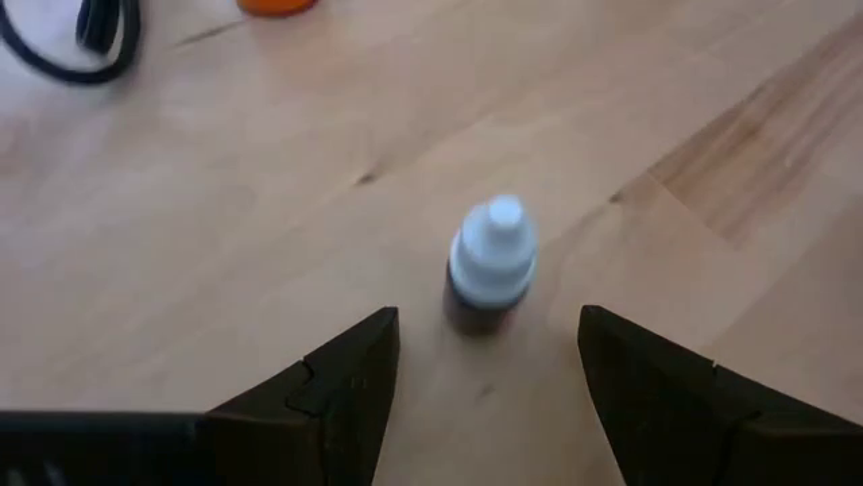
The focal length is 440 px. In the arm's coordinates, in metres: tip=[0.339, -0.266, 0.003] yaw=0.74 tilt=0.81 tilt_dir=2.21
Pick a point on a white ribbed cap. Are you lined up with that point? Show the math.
White ribbed cap: at (492, 250)
Where the gripper would land, going straight down: (476, 323)
Offset right in the image ≈ 0.000 m
Offset up in the image ≈ 0.008 m
Image right, in the arm's axes = (cos(yaw), sin(yaw)) = (cos(0.74), sin(0.74)) = (0.738, 0.674)
Image up, in the arm's axes = (-sin(yaw), cos(yaw)) = (-0.674, 0.738)
Move = offset right * image right + offset up * image up = 0.000 * (0.738, 0.674) + 0.008 * (-0.674, 0.738) = (-0.005, 0.006) m
New position = tip + move = (0.339, -0.266) + (-0.005, 0.006) = (0.334, -0.260) m
Distance to move = sqrt((-0.005)^2 + 0.006^2) = 0.008 m
Lined up (within 0.02 m)? 0.008 < 0.02, so yes
